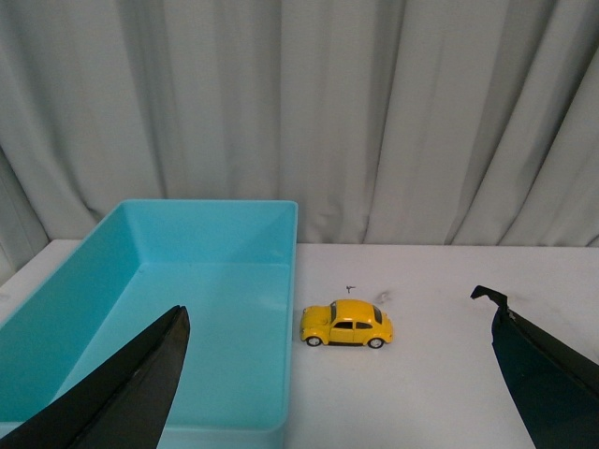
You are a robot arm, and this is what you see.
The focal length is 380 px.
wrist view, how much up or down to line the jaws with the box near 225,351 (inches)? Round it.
down by 10 inches
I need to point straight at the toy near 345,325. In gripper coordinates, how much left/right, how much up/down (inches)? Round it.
right by 2 inches, down by 9 inches
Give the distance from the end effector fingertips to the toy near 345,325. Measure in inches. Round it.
13 inches
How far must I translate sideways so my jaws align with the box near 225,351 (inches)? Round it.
left by 4 inches
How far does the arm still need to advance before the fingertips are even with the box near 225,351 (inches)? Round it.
8 inches
